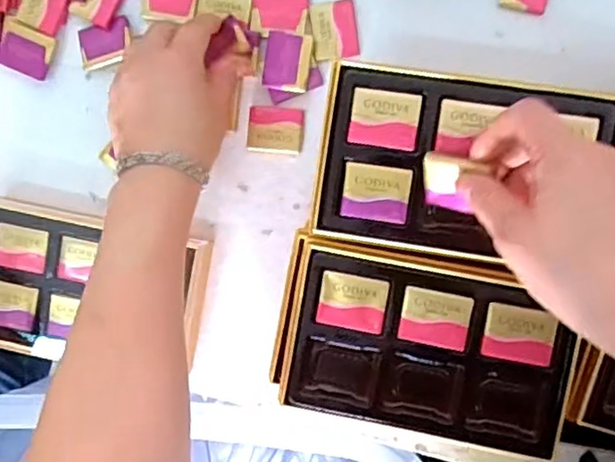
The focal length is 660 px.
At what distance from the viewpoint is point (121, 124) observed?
40.2cm

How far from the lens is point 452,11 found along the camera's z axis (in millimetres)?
459

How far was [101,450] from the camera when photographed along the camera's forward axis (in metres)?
0.29

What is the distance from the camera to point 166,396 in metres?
0.32

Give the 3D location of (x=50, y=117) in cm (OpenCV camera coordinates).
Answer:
(-19.7, -8.7, 50.4)

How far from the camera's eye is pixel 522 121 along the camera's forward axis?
315 millimetres

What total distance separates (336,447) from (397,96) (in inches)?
11.37

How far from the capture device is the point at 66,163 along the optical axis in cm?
51.1

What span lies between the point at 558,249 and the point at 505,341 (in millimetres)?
104

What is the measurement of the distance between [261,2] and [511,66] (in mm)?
183

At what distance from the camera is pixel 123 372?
1.024 ft

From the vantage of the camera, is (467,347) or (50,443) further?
(467,347)

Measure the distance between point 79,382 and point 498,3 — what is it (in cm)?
35.8

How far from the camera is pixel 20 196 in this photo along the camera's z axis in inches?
20.10

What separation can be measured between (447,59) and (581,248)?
219 mm

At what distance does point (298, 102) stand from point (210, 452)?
1.321 ft

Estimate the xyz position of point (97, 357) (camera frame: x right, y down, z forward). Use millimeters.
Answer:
(-101, 60, 316)

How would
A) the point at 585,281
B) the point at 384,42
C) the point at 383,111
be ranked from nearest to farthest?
1. the point at 585,281
2. the point at 383,111
3. the point at 384,42

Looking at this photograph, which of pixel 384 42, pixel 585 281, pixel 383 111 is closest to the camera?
pixel 585 281

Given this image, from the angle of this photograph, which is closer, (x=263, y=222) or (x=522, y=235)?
(x=522, y=235)

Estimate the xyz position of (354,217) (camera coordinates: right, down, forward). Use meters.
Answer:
(0.028, -0.008, 0.386)

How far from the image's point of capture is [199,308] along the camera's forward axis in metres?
0.49

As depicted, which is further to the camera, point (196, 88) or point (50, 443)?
point (196, 88)
